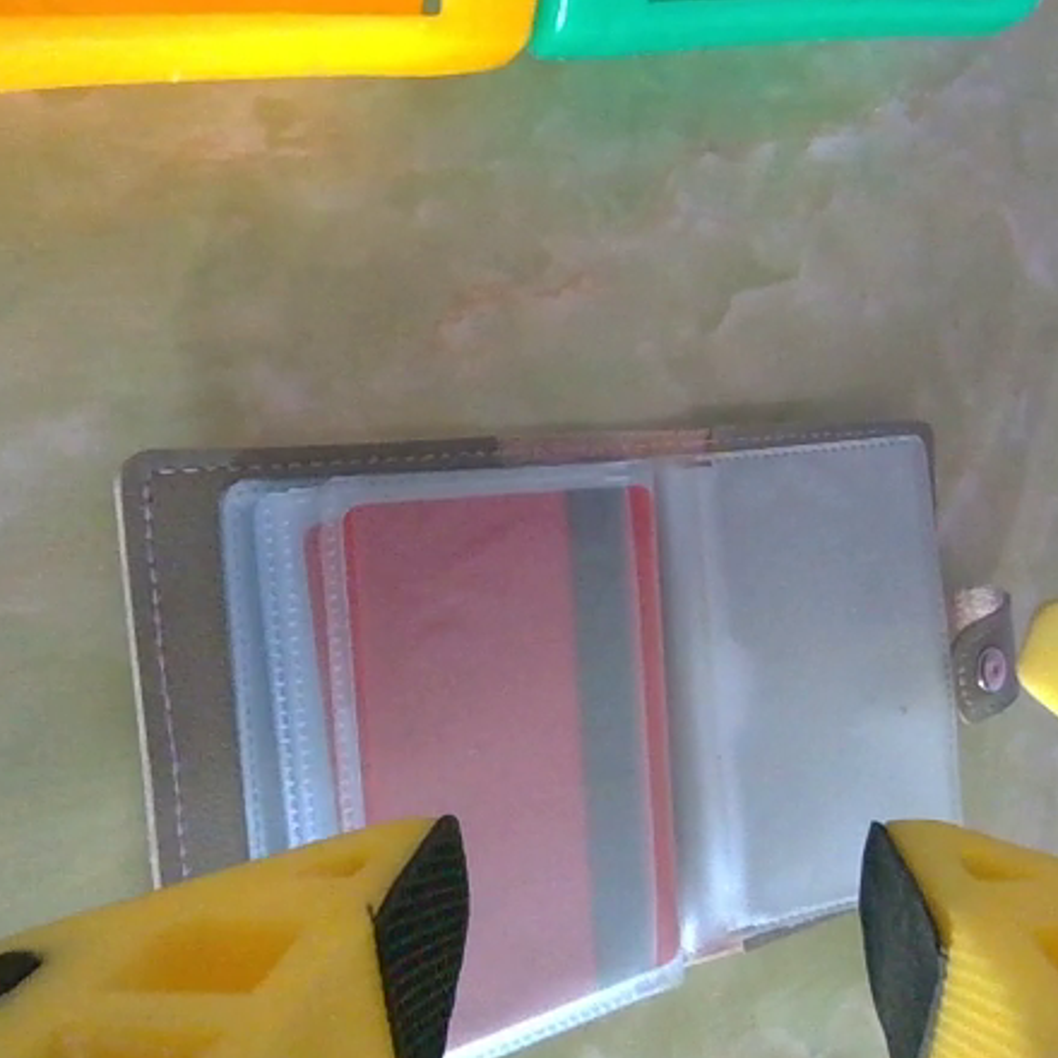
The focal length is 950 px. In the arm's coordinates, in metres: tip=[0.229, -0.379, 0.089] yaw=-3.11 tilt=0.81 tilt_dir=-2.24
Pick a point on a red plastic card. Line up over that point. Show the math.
Red plastic card: at (486, 729)
Going straight down, the gripper lands at: (443, 724)
Error right in the picture ~ 0.008 m
Error up in the picture ~ -0.001 m
Picture right, in the arm's axes = (cos(yaw), sin(yaw)) = (cos(-3.11), sin(-3.11)) = (-1.000, -0.032)
Picture up, in the arm's axes = (-sin(yaw), cos(yaw)) = (0.032, -1.000)
Move = error right * picture right + error up * picture up = 0.008 * (-1.000, -0.032) + (-0.001) * (0.032, -1.000) = (-0.008, 0.001) m
Target = tip + move = (0.229, -0.379) + (-0.008, 0.001) = (0.221, -0.378) m
Length of the move = sqrt((-0.008)**2 + 0.001**2) = 0.008 m
Lined up before moving (within 0.02 m)? 0.008 < 0.02, so yes
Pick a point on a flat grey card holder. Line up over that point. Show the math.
Flat grey card holder: at (186, 657)
Going straight down, the gripper lands at: (443, 724)
Error right in the picture ~ -0.035 m
Error up in the picture ~ 0.011 m
Picture right, in the arm's axes = (cos(yaw), sin(yaw)) = (cos(-3.11), sin(-3.11)) = (-1.000, -0.032)
Picture up, in the arm's axes = (-sin(yaw), cos(yaw)) = (0.032, -1.000)
Move = error right * picture right + error up * picture up = -0.035 * (-1.000, -0.032) + 0.011 * (0.032, -1.000) = (0.035, -0.010) m
Target = tip + move = (0.229, -0.379) + (0.035, -0.010) = (0.264, -0.389) m
Length of the move = sqrt(0.035**2 + (-0.010)**2) = 0.036 m
Lined up before moving (within 0.02 m)? 0.036 >= 0.02, so no
